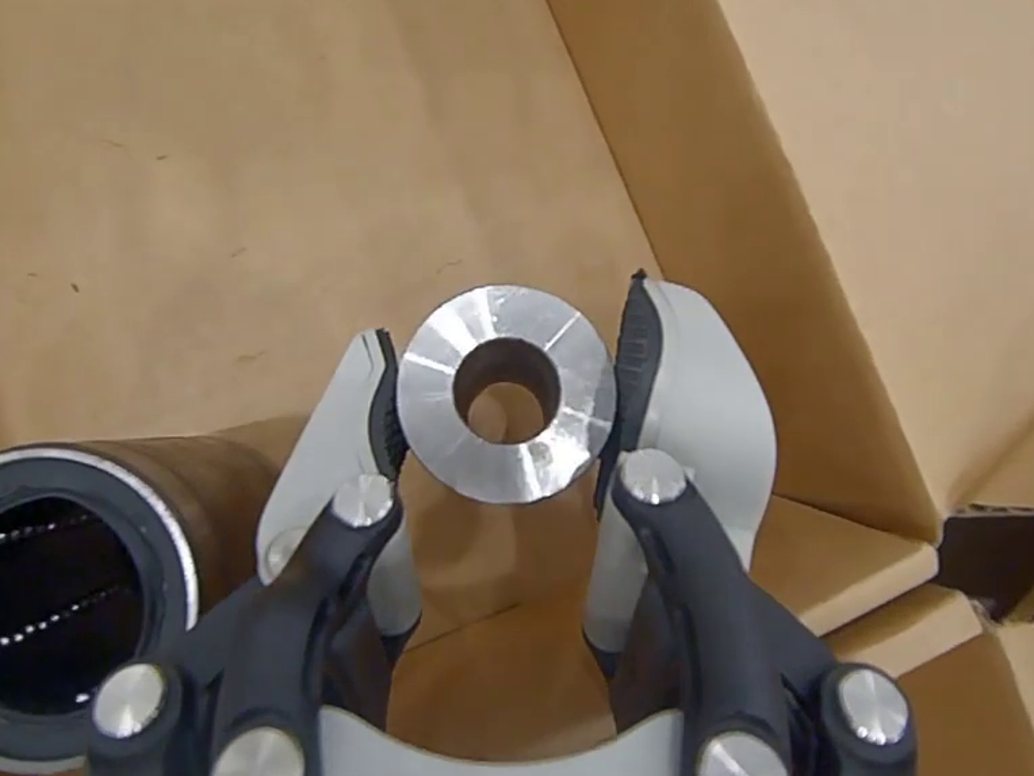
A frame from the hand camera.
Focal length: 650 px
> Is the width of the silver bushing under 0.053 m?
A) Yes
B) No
A
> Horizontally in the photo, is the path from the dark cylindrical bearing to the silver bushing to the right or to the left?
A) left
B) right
B
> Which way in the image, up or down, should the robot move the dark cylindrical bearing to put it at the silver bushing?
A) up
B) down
A
